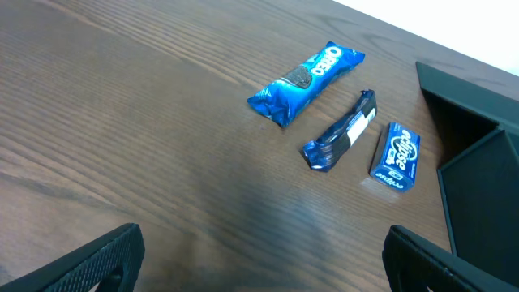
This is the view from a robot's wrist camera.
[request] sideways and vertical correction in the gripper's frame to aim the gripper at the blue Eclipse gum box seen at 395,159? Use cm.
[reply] right by 13.7; down by 5.8
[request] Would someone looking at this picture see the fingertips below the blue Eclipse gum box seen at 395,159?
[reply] yes
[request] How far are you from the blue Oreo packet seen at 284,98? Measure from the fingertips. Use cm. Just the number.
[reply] 18.4
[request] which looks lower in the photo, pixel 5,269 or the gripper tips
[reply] pixel 5,269
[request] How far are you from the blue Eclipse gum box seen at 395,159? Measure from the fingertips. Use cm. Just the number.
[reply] 22.2
